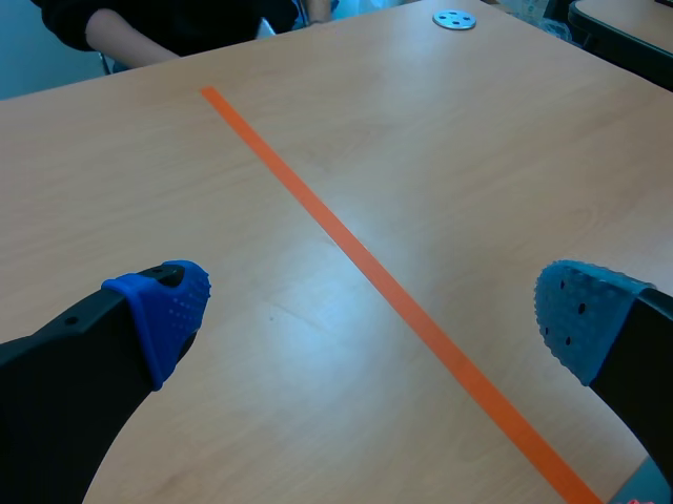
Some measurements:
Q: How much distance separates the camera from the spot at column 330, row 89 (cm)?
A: Around 55.8 centimeters.
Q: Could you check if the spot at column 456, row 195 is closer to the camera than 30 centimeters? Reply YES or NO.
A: NO
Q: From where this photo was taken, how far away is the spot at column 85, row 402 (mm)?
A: Somewhere near 73 millimeters.
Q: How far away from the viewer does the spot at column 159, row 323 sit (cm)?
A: 9.1 centimeters from the camera.
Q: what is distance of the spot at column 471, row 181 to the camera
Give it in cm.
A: Somewhere near 46.2 centimeters.
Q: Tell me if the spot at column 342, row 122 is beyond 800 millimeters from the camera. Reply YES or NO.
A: NO
